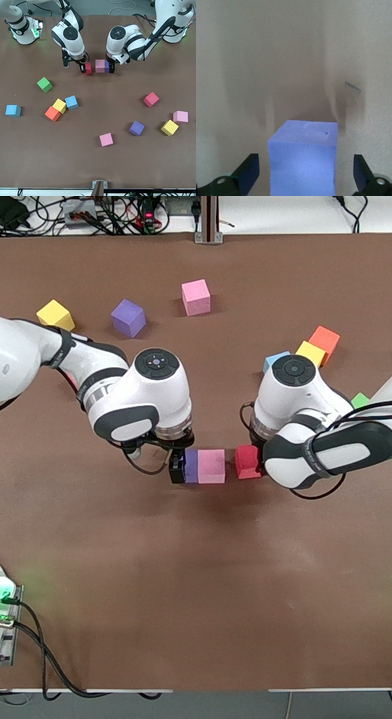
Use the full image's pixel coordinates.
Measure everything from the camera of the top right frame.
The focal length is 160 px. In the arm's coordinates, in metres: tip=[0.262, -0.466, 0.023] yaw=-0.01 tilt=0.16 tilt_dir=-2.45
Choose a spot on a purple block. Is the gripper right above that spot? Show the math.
Purple block: pixel (303, 160)
Going straight down, the gripper lands at: (306, 164)
Offset right in the image ~ 0.003 m
Offset up in the image ~ 0.020 m
Image right, in the arm's axes = (cos(yaw), sin(yaw)) = (cos(-0.01), sin(-0.01)) = (1.000, -0.010)
Image up, in the arm's axes = (-sin(yaw), cos(yaw)) = (0.010, 1.000)
Move = offset right * image right + offset up * image up = 0.003 * (1.000, -0.010) + 0.020 * (0.010, 1.000) = (0.003, 0.020) m
Target = tip + move = (0.262, -0.466) + (0.003, 0.020) = (0.265, -0.446) m
Distance to move = sqrt(0.003**2 + 0.020**2) = 0.02022 m
Lined up (within 0.02 m)? 0.02022 >= 0.02, so no
